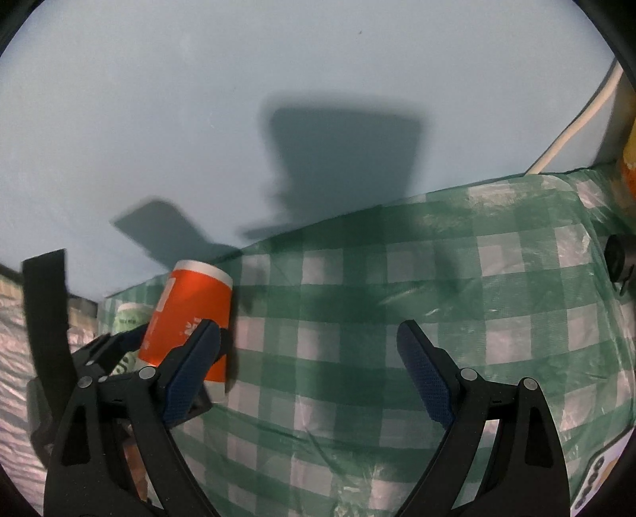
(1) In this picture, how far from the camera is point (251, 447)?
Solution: 197 millimeters
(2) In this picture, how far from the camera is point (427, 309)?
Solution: 178 millimeters
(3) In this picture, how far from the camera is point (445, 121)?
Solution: 124 millimeters
